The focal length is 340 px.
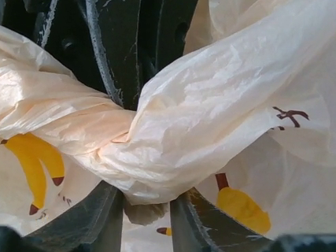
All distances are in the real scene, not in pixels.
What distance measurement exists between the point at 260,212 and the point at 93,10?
104 millimetres

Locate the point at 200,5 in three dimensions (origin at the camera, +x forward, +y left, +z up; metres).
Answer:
(0.134, -0.012, 0.047)

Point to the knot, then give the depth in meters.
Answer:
[119, 136], 0.109 meters

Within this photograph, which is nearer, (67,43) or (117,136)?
(117,136)

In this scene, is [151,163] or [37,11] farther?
[37,11]

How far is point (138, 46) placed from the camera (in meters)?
0.13

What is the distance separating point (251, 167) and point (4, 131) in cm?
9.3

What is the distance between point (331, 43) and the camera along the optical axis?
0.10m

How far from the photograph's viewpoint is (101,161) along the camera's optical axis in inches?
4.20

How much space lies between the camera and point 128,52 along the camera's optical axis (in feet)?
0.40

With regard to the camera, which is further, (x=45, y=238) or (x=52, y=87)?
(x=52, y=87)

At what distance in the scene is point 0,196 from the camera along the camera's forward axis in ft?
0.41

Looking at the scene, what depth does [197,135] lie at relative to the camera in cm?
9.8

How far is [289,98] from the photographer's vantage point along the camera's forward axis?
98 millimetres

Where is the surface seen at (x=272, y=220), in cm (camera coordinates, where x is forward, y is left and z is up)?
(15.1, -4.5, -4.1)

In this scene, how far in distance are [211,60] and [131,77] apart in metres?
0.04

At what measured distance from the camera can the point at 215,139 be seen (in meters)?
0.10

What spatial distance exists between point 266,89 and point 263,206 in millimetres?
70
